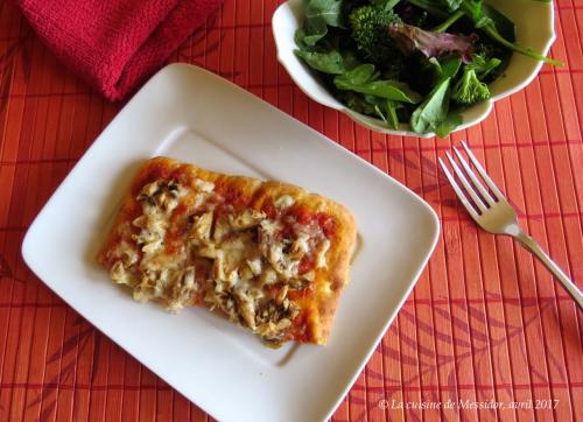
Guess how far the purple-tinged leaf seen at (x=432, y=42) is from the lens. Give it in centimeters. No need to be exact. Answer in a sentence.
The depth at the purple-tinged leaf seen at (x=432, y=42) is 52 cm.
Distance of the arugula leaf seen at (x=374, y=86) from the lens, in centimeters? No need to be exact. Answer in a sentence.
Looking through the camera, the arugula leaf seen at (x=374, y=86) is about 52 cm away.
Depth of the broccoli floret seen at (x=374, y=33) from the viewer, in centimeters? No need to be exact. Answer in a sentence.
The distance between the camera and the broccoli floret seen at (x=374, y=33) comes out to 53 cm.
